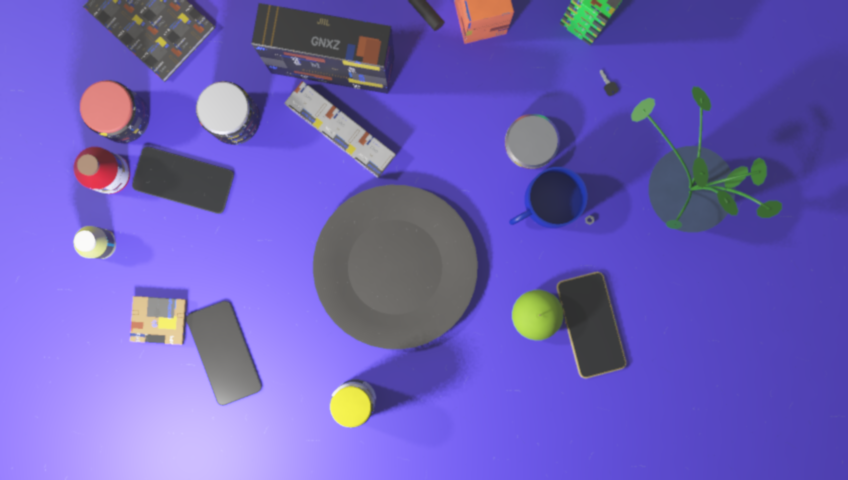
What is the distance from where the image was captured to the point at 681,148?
2.35m

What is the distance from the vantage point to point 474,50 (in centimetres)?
246.8

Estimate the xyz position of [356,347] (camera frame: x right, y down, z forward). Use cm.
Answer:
(-10.7, 17.0, 245.1)

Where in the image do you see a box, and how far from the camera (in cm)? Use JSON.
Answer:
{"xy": [158, 320], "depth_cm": 242.4}

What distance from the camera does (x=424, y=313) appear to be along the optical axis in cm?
244.6

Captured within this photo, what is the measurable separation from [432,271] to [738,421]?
1.767ft

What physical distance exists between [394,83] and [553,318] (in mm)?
452

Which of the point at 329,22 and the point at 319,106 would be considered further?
the point at 319,106

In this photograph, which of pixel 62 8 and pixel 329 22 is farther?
pixel 62 8

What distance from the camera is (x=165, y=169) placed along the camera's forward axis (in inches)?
96.52

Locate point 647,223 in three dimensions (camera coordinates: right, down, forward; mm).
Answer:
(355, -26, 2460)

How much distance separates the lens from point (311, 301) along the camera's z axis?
2453 mm

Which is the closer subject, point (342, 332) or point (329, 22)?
point (329, 22)

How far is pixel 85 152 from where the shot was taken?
7.639 ft

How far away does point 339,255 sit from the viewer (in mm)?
2447

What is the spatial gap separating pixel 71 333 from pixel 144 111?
371 mm

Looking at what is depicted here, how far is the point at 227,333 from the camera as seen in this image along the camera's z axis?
96.18 inches

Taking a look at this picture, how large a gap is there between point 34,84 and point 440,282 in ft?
2.36
